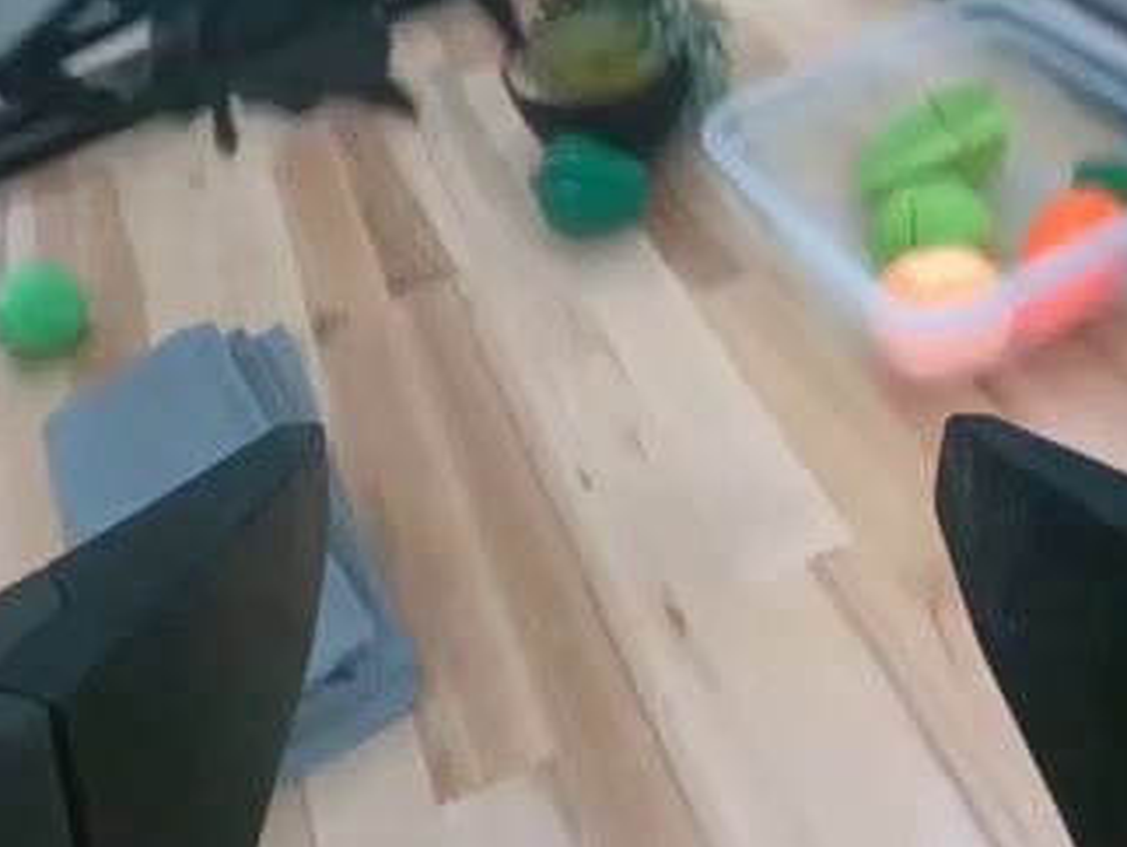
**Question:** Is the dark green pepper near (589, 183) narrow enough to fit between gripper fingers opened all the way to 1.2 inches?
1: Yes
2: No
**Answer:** 2

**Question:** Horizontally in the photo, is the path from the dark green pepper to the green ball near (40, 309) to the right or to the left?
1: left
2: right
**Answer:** 1

